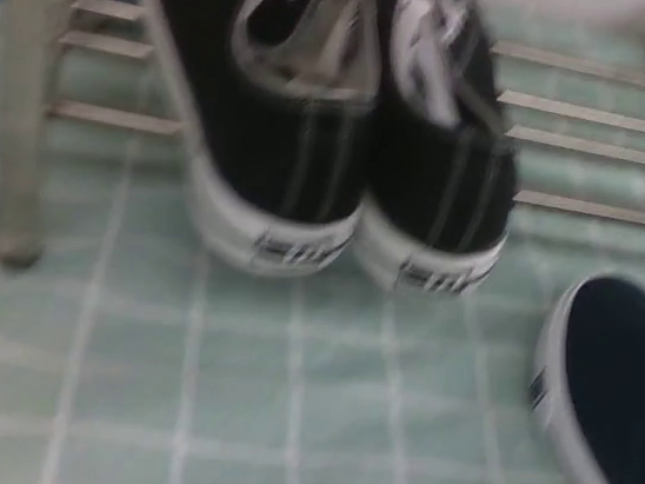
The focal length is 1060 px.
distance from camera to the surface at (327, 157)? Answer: 42.4 cm
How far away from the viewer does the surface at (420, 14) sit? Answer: 48.3 cm
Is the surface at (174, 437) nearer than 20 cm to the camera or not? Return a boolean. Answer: false
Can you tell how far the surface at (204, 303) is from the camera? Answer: 53.5 cm
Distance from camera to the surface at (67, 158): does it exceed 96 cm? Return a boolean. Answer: false
